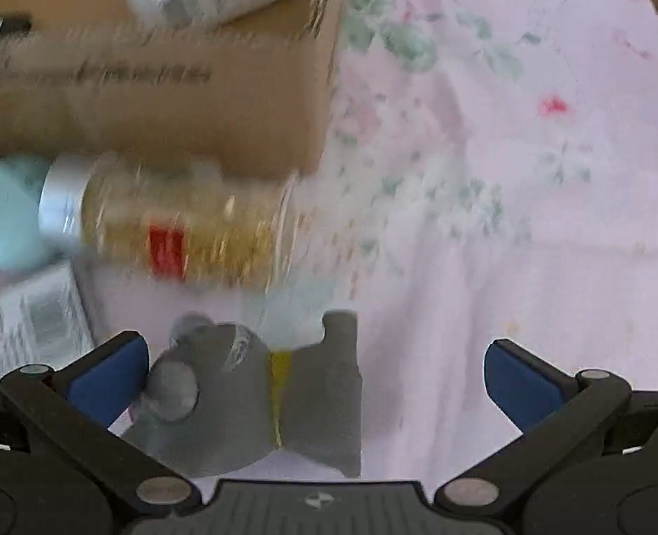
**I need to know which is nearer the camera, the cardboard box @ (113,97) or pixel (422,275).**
The cardboard box @ (113,97).

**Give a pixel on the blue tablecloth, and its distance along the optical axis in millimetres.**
I don't see any blue tablecloth in this image.

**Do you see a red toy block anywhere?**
No.

